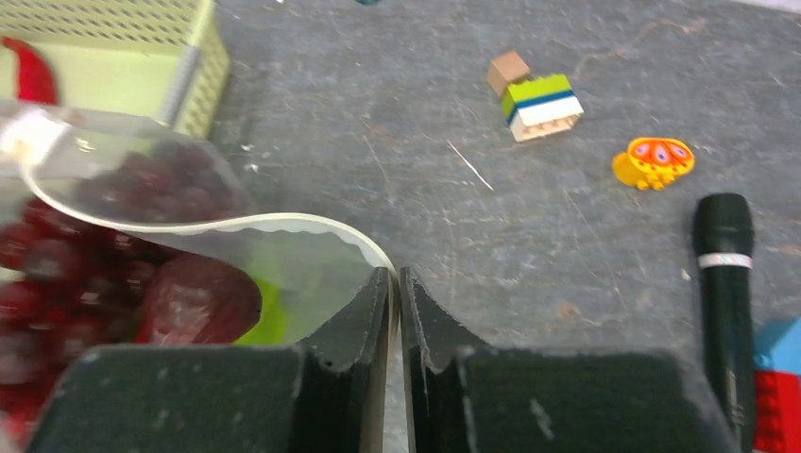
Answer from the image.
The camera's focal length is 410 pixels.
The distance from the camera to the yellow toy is 0.391 meters.
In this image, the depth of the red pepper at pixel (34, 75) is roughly 0.414 meters.
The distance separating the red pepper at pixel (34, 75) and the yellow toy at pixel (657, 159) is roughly 0.629 meters.
